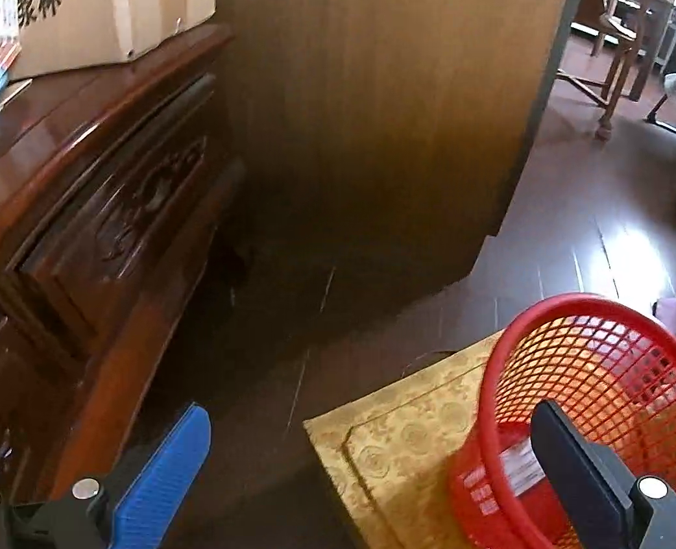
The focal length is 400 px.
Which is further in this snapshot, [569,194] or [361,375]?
[569,194]

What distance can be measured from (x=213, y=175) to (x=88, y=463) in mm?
370

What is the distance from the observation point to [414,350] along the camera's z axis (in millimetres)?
627

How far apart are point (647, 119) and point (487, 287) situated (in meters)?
1.650

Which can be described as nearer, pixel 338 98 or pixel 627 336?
pixel 627 336

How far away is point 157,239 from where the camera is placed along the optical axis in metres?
0.391

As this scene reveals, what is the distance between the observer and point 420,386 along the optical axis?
15.77 inches

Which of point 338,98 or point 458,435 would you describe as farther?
point 338,98

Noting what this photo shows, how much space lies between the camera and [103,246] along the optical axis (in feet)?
0.996

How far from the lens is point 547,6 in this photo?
0.357 meters

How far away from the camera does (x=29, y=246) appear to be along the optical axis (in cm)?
21.9

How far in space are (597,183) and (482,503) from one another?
108.6 cm

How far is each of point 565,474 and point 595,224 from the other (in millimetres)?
1005

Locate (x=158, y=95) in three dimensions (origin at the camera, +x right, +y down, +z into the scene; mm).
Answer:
(-174, -171, 326)

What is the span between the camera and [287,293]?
27.23 inches

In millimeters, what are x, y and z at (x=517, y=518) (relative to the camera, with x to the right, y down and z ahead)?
(90, 125, 161)

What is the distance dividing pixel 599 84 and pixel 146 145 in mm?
1892

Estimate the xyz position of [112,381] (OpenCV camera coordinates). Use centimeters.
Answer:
(-22.4, 10.1, 33.7)

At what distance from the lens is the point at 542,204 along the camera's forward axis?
892mm

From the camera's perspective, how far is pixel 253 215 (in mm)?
728

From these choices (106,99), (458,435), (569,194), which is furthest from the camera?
(569,194)

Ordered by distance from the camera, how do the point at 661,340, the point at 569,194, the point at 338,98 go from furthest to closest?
the point at 569,194
the point at 338,98
the point at 661,340

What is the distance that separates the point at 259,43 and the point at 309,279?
409 millimetres
